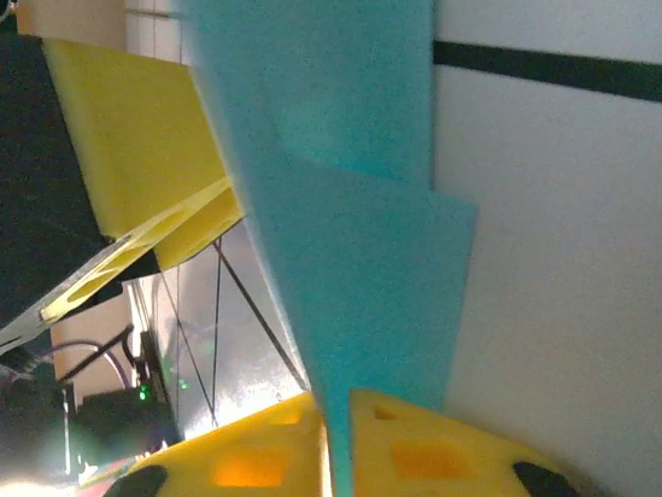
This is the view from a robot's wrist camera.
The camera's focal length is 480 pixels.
How far back from the lens is the spot at pixel (7,153)?
a. 1.7 centimeters b. 3.6 centimeters c. 7.9 centimeters
c

Depth of the spot at pixel (461,140) from the viewer?
a. 5.3 centimeters b. 8.1 centimeters
b

The spot at pixel (164,363) — depth?
a. 43.0 centimeters b. 63.3 centimeters
a

Taking depth into account, what's the distance between the spot at pixel (461,140) and the spot at pixel (469,273)?
a. 2.3 centimeters b. 1.2 centimeters
a

Please estimate how far the spot at pixel (7,153) lies from the spot at pixel (33,282).
2.3 centimeters

What's the straight distance from the spot at pixel (644,103) over to the spot at pixel (148,87)?
a. 4.5 centimeters b. 1.5 centimeters c. 7.7 centimeters d. 2.6 centimeters
c

The spot at pixel (33,282) — depth?
a. 11.8 centimeters b. 8.3 centimeters c. 4.1 centimeters d. 5.8 centimeters
b

